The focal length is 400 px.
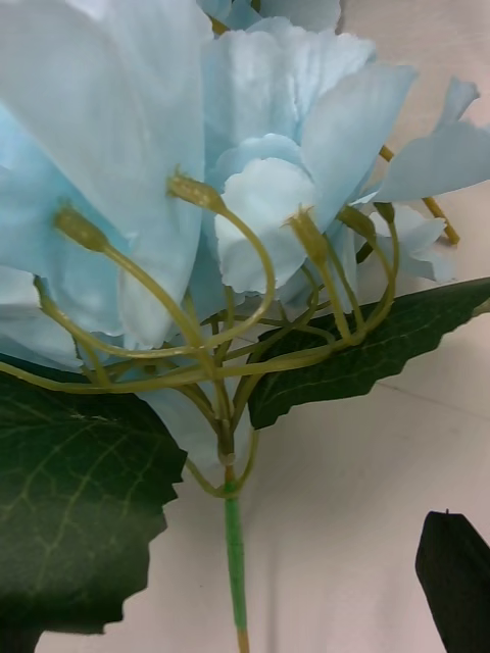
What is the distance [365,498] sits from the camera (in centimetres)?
14.9

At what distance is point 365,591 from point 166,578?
0.07 meters

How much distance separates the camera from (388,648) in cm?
14.8

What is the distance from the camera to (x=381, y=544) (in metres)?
0.15

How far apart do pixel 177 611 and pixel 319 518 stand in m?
0.06

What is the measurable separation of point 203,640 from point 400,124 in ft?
0.67

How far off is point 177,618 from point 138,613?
14 millimetres

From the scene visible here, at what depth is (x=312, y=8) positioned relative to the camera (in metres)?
0.15

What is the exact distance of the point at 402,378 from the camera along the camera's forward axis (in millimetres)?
151

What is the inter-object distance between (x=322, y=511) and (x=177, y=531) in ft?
0.17

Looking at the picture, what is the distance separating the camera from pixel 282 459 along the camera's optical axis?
0.476 feet

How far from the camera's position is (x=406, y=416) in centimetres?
15.1

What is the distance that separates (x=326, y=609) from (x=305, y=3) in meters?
0.23

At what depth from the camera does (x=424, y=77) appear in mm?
156

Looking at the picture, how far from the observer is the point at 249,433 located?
0.466 ft

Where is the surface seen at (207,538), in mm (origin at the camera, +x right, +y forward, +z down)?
(-12, 141, 75)

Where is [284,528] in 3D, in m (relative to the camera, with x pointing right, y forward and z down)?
(0.015, 0.145, 0.073)

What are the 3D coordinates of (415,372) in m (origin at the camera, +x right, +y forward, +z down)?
(0.066, 0.152, 0.018)
